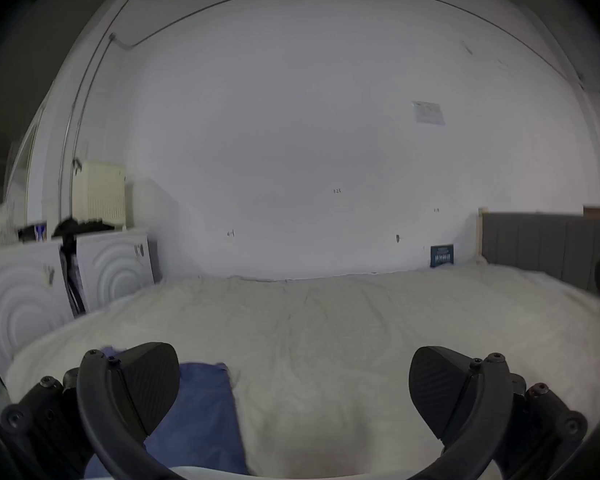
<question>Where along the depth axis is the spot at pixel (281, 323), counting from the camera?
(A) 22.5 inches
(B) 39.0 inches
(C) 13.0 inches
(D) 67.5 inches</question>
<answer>A</answer>
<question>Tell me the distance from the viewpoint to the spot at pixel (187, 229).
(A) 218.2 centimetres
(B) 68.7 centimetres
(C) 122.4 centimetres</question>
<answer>C</answer>
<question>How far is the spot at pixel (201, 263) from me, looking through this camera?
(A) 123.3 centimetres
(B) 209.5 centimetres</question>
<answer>A</answer>
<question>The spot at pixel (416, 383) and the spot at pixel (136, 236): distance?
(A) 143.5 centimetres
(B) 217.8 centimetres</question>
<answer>A</answer>
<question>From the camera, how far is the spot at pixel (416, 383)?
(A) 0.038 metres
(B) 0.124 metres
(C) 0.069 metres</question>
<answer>C</answer>
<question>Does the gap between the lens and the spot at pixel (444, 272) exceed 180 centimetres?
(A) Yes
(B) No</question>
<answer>B</answer>
